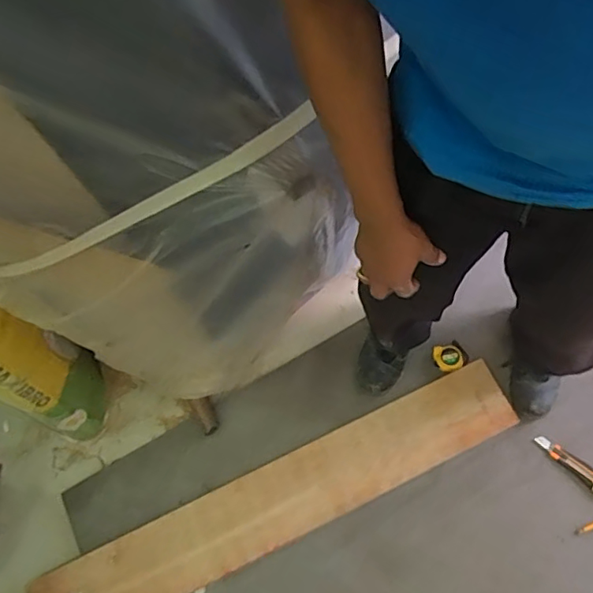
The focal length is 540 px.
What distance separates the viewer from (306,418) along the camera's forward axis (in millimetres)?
1322

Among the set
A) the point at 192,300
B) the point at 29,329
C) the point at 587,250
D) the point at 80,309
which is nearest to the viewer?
the point at 587,250

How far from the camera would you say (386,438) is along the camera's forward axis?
1.230 metres

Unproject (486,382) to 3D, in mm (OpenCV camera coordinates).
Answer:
(456, 204, 1245)

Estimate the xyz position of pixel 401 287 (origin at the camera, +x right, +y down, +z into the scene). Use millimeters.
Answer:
(135, -12, 674)

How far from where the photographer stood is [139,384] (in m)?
1.357

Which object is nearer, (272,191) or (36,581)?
(272,191)

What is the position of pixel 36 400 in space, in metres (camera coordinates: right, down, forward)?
(-0.506, 0.205, 1.116)

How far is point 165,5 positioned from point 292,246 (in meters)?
0.409

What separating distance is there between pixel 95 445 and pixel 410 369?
2.622ft

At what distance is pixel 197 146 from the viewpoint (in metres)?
0.624

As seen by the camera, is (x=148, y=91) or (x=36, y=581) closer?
(x=148, y=91)

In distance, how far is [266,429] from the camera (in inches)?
51.67

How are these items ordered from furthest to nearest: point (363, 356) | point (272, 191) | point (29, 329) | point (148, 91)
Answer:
point (363, 356)
point (29, 329)
point (272, 191)
point (148, 91)

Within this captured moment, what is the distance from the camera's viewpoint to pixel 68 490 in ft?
4.375

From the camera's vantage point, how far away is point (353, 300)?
4.623 ft

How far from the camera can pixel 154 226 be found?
0.779 meters

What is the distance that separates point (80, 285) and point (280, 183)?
324 mm

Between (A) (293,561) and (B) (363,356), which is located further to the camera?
(B) (363,356)

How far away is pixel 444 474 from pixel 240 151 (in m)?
0.866

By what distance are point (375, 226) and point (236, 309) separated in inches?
18.83

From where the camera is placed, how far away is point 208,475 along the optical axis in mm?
1258

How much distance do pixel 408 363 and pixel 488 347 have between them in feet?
0.658
